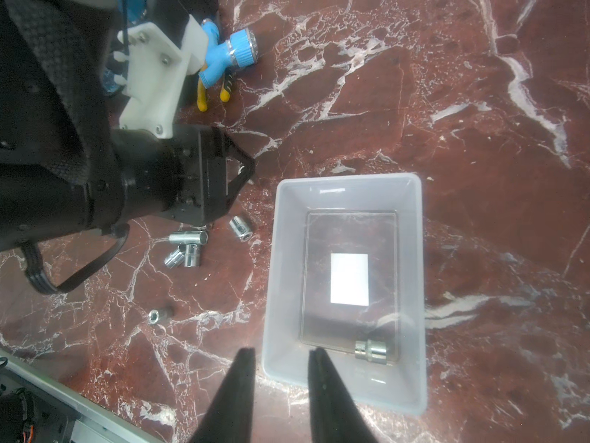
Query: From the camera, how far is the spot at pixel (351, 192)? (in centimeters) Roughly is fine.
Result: 22 centimeters.
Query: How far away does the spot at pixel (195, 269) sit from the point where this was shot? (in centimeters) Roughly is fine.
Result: 31 centimeters.
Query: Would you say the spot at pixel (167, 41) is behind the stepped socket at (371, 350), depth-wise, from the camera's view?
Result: No.
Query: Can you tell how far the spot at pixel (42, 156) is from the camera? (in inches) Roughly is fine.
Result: 4 inches.
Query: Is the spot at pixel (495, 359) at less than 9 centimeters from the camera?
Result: No.
